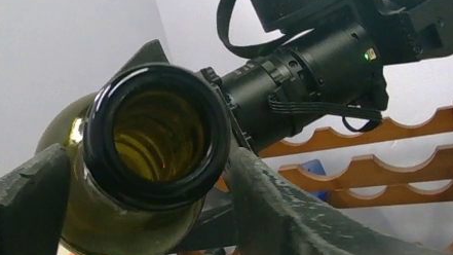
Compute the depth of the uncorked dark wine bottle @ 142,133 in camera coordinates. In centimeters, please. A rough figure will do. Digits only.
16

